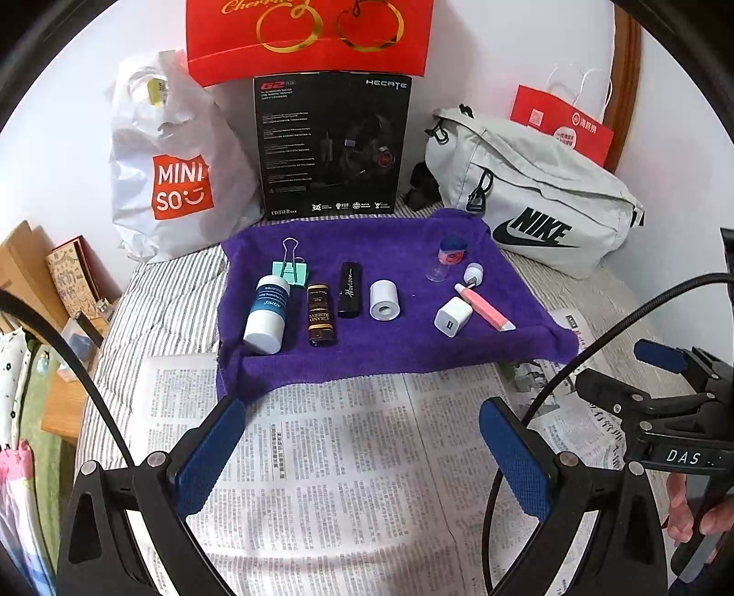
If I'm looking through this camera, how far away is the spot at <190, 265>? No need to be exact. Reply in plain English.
The camera is 35 centimetres from the spot at <190, 265>.
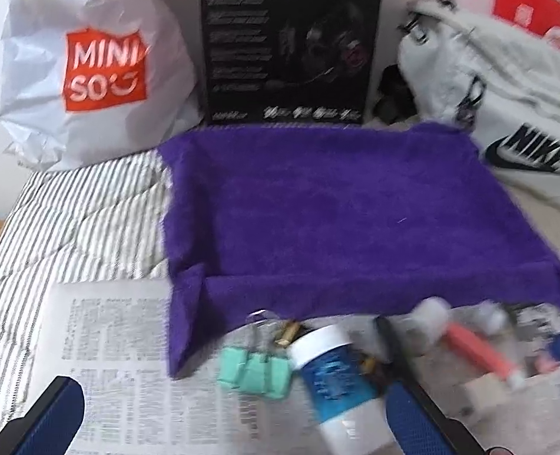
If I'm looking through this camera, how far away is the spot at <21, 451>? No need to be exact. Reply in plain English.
The camera is 5 centimetres from the spot at <21, 451>.
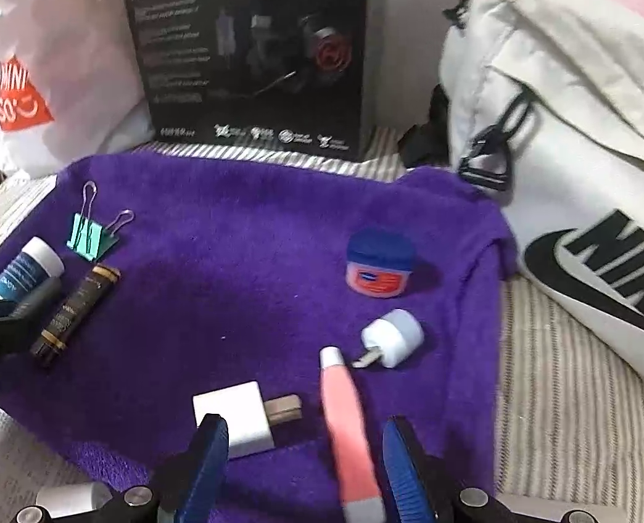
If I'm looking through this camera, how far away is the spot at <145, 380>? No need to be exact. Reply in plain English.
The camera is 18 centimetres from the spot at <145, 380>.
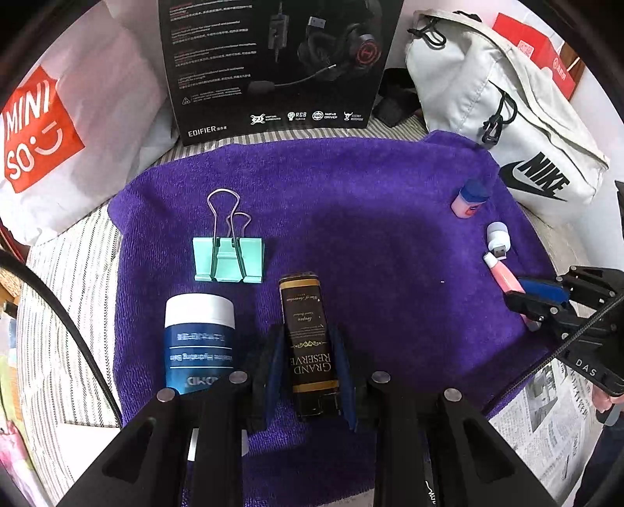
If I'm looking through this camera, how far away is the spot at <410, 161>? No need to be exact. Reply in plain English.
The camera is 18 centimetres from the spot at <410, 161>.
